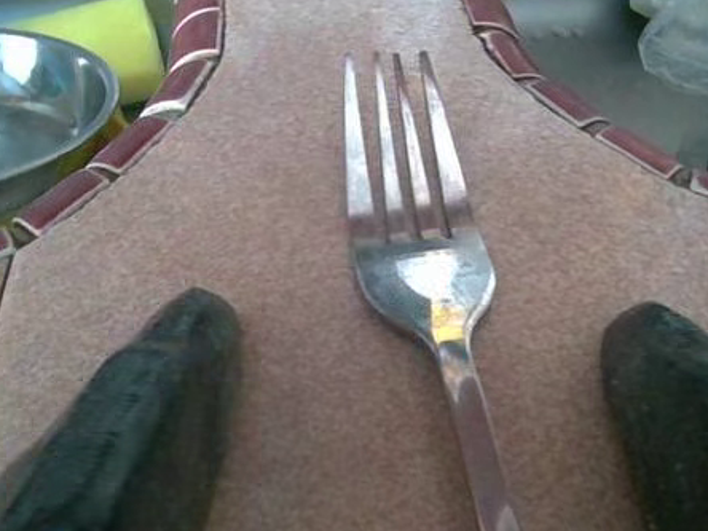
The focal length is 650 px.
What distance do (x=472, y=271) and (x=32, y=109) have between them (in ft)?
0.85

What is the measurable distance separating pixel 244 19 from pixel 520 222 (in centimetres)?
9.2

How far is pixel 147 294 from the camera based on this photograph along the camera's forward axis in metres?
0.11

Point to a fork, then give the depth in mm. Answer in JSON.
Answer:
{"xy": [412, 265], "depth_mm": 113}

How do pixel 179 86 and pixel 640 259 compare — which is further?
pixel 179 86

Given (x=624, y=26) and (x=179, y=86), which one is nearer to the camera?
(x=179, y=86)

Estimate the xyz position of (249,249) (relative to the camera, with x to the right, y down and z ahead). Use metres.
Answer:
(-0.019, -0.003, 0.120)

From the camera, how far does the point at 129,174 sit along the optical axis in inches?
5.23

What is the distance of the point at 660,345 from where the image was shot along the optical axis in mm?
87

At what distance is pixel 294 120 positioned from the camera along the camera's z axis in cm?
14.2

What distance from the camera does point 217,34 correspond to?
16.5 cm

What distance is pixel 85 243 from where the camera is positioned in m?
0.12

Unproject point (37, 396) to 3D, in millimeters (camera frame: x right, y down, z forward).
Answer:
(-51, 21, 103)

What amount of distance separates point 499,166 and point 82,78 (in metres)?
0.23

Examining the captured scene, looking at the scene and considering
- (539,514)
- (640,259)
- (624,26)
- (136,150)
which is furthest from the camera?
(624,26)

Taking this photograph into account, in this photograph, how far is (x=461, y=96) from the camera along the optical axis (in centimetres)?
14.6

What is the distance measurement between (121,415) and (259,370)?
4.0 cm

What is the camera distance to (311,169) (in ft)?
0.44
